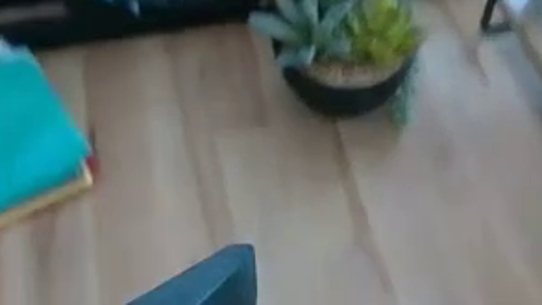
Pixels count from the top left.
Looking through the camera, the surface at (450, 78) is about 46.5 centimetres away.
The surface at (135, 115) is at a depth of 45.7 centimetres.
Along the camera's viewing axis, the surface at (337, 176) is 42.0 centimetres out.
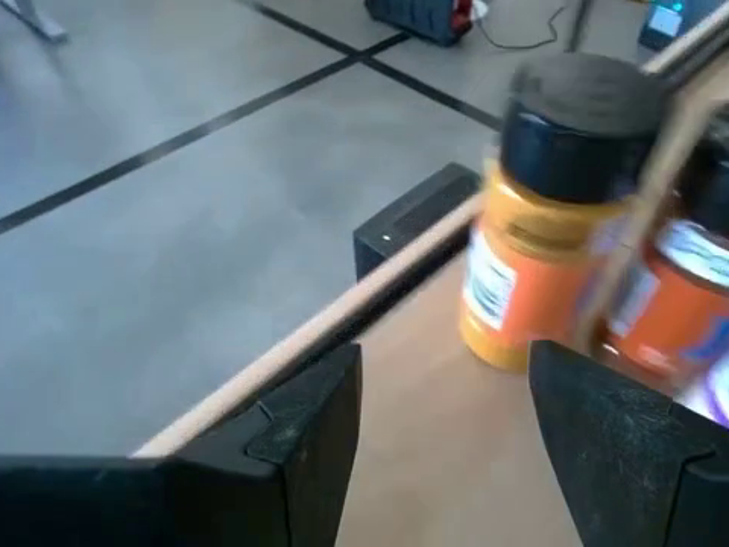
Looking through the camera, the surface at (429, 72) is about 205.0 centimetres away.
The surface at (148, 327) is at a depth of 126.5 centimetres.
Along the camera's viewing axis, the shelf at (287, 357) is 23.8 centimetres out.
